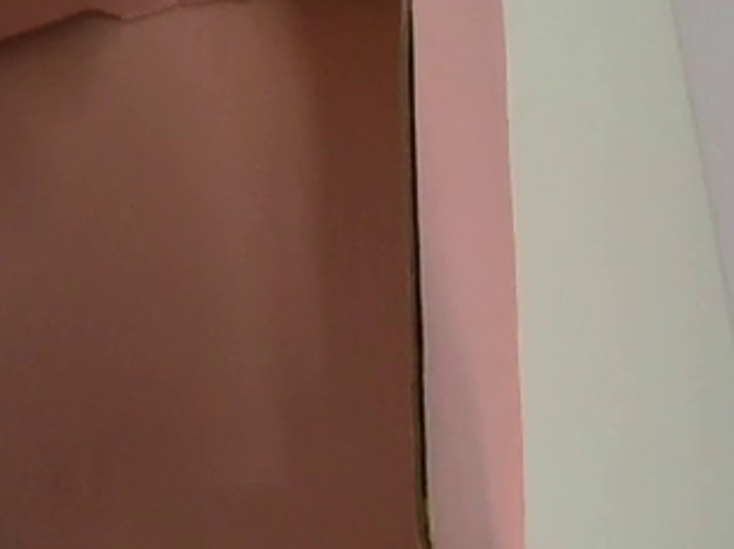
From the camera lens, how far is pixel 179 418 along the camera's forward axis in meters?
0.141

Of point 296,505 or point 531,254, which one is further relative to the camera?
point 531,254

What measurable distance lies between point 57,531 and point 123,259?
0.044 meters

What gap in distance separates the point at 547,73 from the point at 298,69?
24.4 cm

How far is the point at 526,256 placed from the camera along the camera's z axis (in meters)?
0.337

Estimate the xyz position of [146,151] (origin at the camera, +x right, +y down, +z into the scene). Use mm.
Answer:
(-35, -20, 148)

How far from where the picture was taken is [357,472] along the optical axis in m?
0.132

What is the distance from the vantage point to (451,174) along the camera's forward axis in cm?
9.0

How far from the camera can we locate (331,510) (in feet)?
0.436

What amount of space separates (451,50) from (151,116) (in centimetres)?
6.9

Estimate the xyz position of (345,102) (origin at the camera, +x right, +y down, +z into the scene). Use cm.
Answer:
(-0.3, -2.6, 13.9)

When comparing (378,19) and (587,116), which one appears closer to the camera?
(378,19)

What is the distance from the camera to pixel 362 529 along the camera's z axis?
0.432 feet

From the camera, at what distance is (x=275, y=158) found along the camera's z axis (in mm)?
141

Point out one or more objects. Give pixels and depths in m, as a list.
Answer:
- thin upright side wall (463, 177): 0.093 m

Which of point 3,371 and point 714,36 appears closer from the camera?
point 3,371

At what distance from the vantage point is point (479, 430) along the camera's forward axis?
9.1 centimetres
